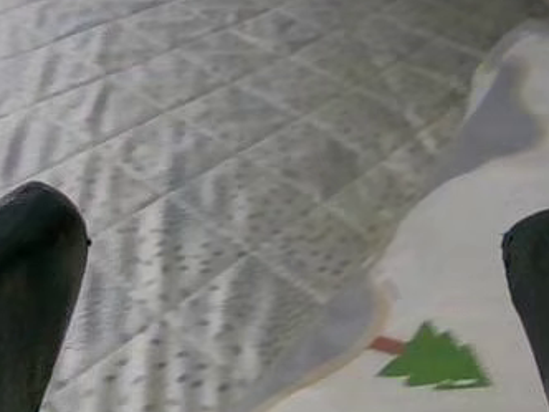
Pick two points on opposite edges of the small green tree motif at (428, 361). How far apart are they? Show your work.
Real size ≈ 3.9 cm
Opposite edges: (400, 346), (474, 386)
Size in pixels = √((474 - 400)² + (386 - 346)²) = 84 px
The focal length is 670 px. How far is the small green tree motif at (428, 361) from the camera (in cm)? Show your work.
Depth = focal length × real size / size in pixels = 670 × 3.9 / 84 = 31.1 cm
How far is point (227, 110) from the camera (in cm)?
69.0
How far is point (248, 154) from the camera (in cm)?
64.0
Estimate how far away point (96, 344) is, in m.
0.465
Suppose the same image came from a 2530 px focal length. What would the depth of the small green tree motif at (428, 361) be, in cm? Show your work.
Depth = focal length × real size / size in pixels = 2530 × 3.9 / 84 = 117.5 cm
